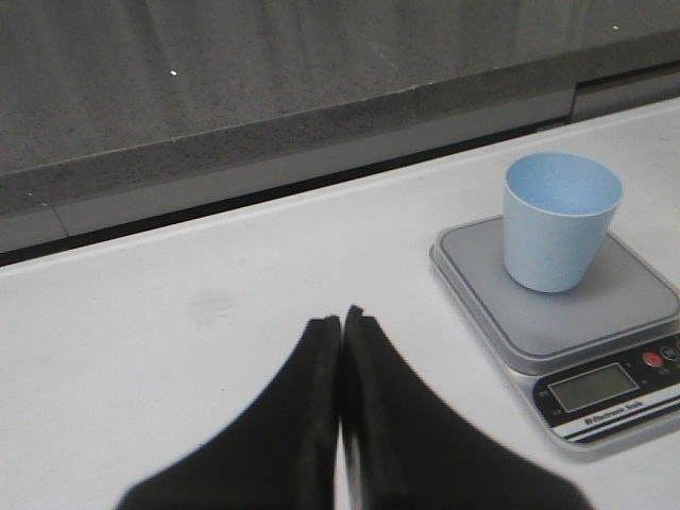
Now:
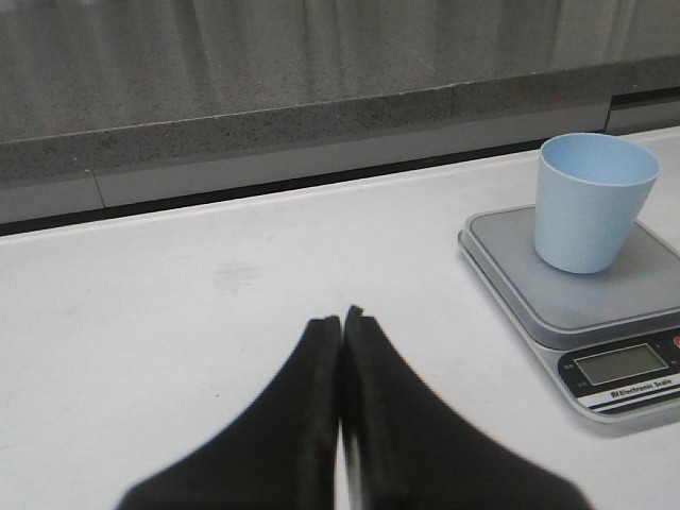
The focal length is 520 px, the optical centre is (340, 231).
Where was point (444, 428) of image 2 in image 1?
on the gripper
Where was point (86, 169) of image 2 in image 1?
[44, 203]
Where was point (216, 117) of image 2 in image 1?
[174, 140]
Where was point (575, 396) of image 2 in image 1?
[550, 426]
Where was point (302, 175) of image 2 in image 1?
[269, 187]
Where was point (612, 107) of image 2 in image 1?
[577, 93]
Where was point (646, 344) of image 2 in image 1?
[617, 364]
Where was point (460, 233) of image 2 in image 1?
[431, 248]
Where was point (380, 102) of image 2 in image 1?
[344, 110]
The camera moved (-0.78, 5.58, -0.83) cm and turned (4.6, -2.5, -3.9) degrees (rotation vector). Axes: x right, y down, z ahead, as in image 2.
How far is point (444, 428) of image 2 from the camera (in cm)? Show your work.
Same point in image 1: it moves with the camera, so can't triangulate
Depth by eye ≈ 7.2 cm
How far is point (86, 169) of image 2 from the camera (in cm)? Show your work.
Same point in image 1: (44, 203)
Lens distortion: small
With the camera's turn undone = (44, 203) rotated by (-4.6, 2.5, 3.9) degrees = (75, 226)
Parallax in y = 226 − 169 = 57 px
Pixels from centre = 226 − 231 = -5 px
Depth = (focal length × move down − pixels from centre × move ahead) / parallax = (520 × 5.58 − (-5) × (-0.83)) / 57 = (2901.6 − 4.15) / 57 = 2897.45 / 57 = 50.8 cm
